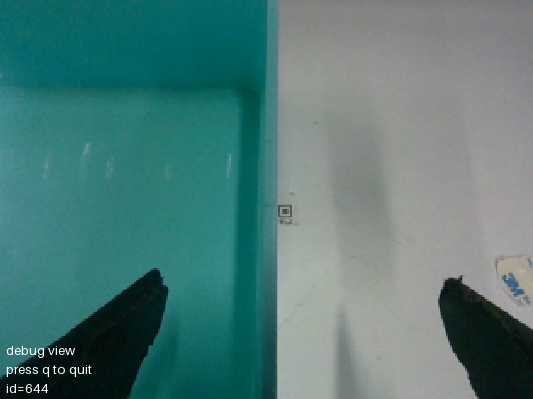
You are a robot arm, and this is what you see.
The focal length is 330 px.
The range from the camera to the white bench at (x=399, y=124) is 22 centimeters.
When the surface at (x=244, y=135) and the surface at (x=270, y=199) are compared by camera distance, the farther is the surface at (x=244, y=135).
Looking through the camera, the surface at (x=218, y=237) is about 19 centimeters away.
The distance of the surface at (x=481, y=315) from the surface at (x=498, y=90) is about 21 centimeters.
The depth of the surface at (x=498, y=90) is 23 centimeters.
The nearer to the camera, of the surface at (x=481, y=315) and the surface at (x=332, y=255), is the surface at (x=481, y=315).
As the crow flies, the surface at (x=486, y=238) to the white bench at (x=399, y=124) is 9 centimeters.
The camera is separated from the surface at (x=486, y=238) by 20 centimeters.
